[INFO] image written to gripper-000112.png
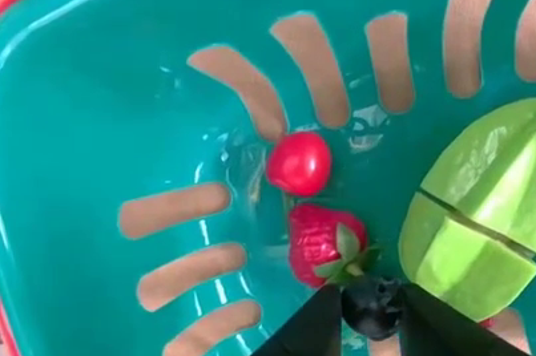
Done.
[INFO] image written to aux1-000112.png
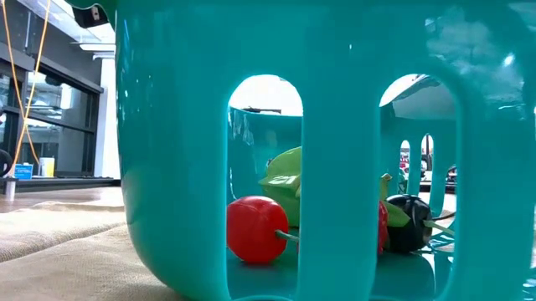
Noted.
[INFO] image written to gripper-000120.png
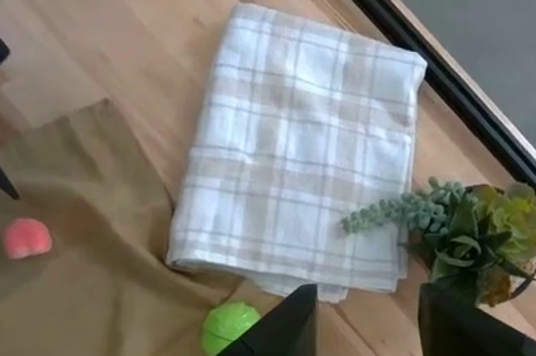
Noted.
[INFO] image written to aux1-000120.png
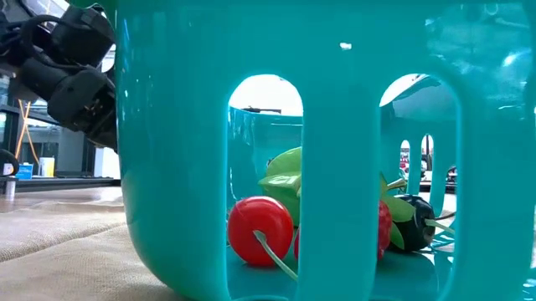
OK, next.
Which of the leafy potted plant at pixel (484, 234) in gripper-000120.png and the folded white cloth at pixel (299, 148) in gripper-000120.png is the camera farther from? folded white cloth
